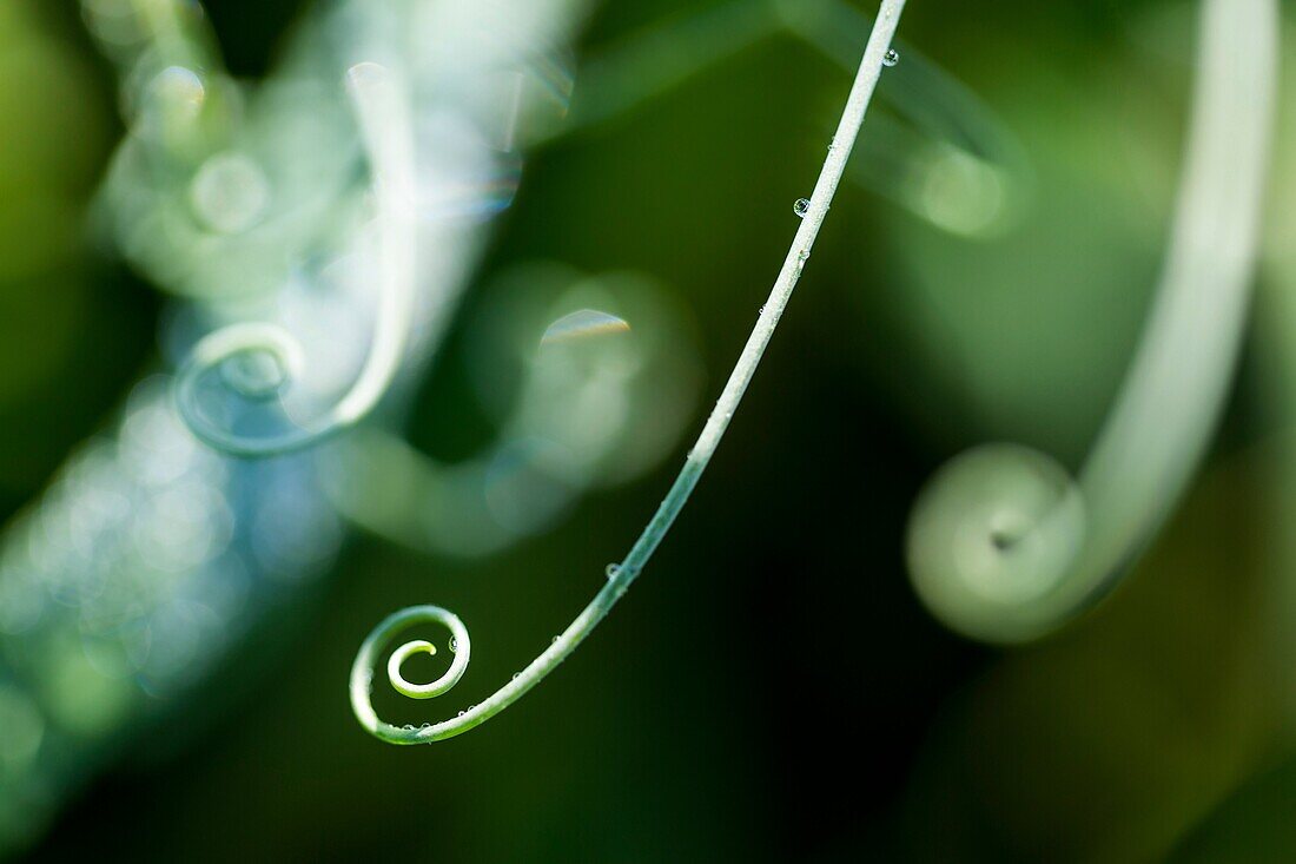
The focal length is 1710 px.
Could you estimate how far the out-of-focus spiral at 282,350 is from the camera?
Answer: It's 11 centimeters away.
